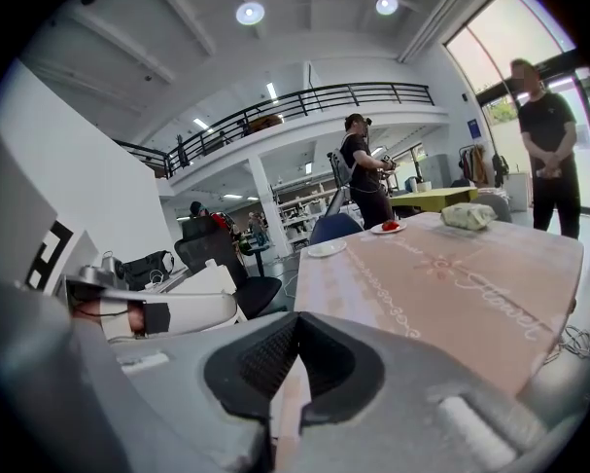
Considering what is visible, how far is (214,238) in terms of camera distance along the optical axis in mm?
1178

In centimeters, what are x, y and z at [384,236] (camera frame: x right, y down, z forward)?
(32.2, 0.1, 47.8)

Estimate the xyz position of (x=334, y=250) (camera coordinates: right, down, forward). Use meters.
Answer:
(0.140, 0.050, 0.503)

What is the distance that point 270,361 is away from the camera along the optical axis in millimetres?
69

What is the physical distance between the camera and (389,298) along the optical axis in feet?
0.68

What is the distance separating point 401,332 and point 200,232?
1.33 meters

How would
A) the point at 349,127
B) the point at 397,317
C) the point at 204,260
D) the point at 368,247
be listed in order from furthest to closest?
the point at 349,127 > the point at 204,260 > the point at 368,247 > the point at 397,317

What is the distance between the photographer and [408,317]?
0.505 feet

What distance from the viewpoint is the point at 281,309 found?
4.280 ft

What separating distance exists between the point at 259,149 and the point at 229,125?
1.17 metres

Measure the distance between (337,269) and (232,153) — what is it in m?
3.40

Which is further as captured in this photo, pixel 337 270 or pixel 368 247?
pixel 368 247

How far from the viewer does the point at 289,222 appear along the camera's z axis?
318.6 centimetres

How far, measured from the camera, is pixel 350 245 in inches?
20.05

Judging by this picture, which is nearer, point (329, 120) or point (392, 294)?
point (392, 294)

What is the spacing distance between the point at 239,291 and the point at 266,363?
1.22 meters

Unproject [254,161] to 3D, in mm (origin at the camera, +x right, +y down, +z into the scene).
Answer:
(-854, -1565, 2812)

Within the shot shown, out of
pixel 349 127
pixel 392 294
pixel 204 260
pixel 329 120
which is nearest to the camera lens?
pixel 392 294

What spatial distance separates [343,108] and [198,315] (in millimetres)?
3794

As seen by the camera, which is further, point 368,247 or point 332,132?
point 332,132

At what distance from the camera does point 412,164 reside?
158.09 inches

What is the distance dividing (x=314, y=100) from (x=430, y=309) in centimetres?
416.4

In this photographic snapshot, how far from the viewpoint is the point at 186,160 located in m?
3.12
